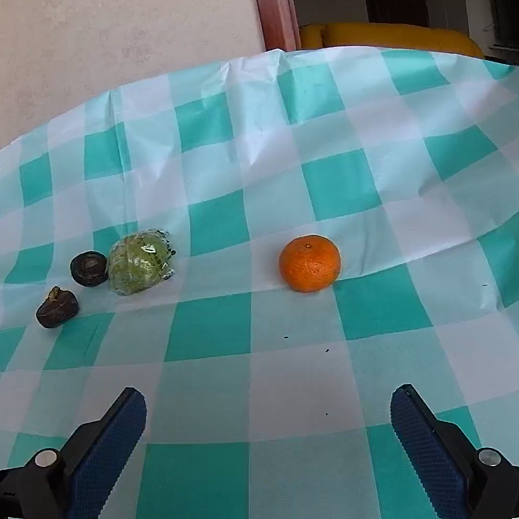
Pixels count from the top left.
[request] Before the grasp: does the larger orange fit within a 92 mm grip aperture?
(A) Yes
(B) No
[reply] (A) Yes
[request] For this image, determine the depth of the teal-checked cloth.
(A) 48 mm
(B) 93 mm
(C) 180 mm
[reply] (C) 180 mm
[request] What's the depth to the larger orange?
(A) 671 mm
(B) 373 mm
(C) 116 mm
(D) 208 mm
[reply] (D) 208 mm
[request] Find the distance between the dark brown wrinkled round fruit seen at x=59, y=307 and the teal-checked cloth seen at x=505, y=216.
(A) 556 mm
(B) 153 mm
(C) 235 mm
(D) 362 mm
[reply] (D) 362 mm
